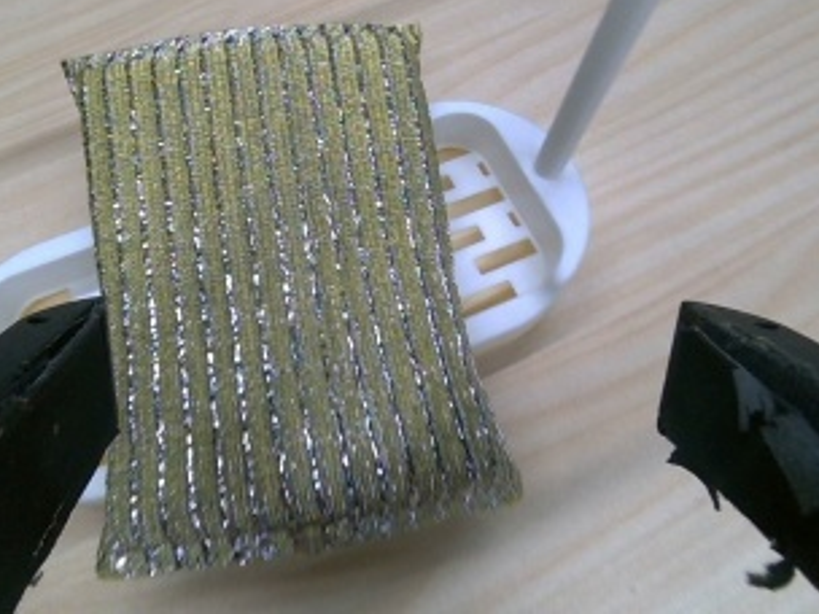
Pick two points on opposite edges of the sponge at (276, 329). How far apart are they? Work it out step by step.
Physical size ≈ 12.2 cm
Opposite edges: (226, 30), (313, 550)
Apparent size = sqrt((313 - 226)^2 + (550 - 30)^2) = 527 px
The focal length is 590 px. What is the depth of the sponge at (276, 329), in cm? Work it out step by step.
Depth = focal length * physical size / apparent size = 590 * 12.2 / 527 = 13.7 cm
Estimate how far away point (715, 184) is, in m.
0.176
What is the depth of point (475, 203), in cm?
16.4
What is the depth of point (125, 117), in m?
0.140
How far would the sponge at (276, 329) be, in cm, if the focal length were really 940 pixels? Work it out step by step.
Depth = focal length * physical size / apparent size = 940 * 12.2 / 527 = 21.8 cm
